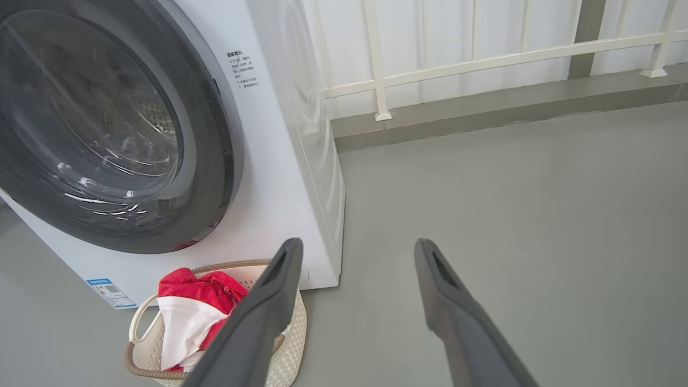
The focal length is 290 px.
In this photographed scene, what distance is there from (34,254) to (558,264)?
174.1 centimetres

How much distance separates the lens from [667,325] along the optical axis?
1.441ft

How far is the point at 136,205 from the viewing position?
1.725 feet

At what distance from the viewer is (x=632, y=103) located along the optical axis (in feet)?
3.73

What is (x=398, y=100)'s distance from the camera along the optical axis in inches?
56.50

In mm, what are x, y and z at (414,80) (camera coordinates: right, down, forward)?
(300, -479, 1289)

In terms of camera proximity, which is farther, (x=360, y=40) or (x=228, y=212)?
(x=360, y=40)

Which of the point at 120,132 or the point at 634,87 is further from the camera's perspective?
the point at 634,87

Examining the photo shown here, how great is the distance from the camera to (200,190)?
1.540 ft

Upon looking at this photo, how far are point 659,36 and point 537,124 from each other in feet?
2.01

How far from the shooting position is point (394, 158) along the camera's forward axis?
116.9cm

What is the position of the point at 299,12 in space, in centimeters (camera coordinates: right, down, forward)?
(-9.6, -38.4, 66.1)

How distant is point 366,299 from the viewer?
0.62 metres

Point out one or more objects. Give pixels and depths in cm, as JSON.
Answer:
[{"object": "low grey kerb", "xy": [501, 108], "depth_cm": 120.3}]

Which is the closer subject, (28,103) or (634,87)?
(28,103)

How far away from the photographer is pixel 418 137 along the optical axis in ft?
4.16

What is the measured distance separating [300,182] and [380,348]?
33.9 cm

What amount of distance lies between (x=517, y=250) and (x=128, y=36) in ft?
2.58
